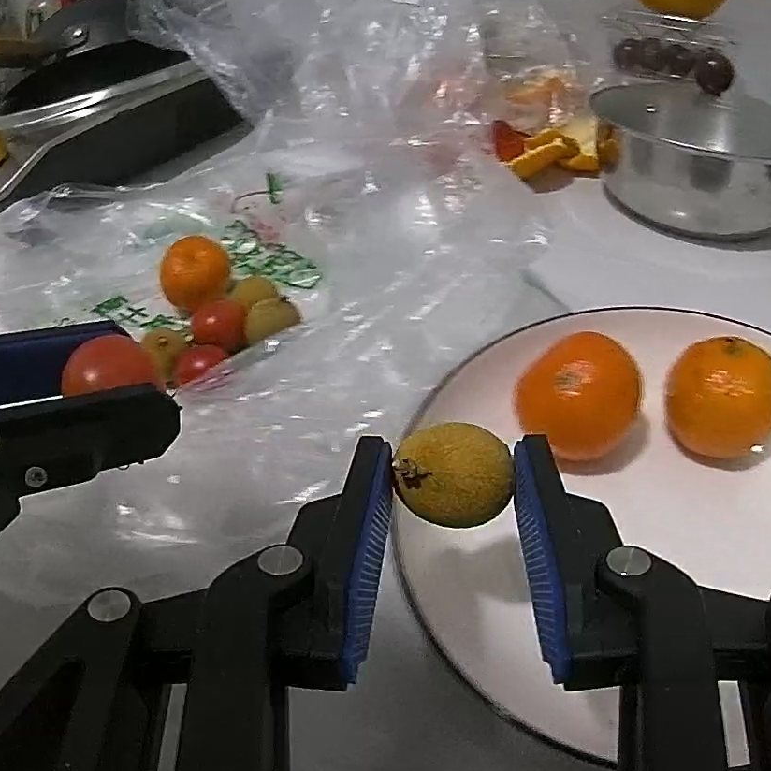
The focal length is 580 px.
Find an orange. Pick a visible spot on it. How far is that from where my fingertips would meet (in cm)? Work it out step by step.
Where the fingertips would meet: at (454, 460), depth ≈ 12.9 cm
Orange: at (576, 396), depth ≈ 17.4 cm
Ahead = object depth − fingertip depth = 17.4 − 12.9 = 4.5 cm
Right of the fingertips ≈ 3.8 cm
Down from the fingertips ≈ -0.7 cm
Distance = √(ahead² + right² + down²) = √(4.5² + 3.8² + (-0.7)²) = 5.9 cm
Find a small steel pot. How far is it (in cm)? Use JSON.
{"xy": [695, 163], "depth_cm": 30.6}
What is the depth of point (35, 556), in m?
0.155
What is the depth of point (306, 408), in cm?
19.2
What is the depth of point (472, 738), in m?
0.121
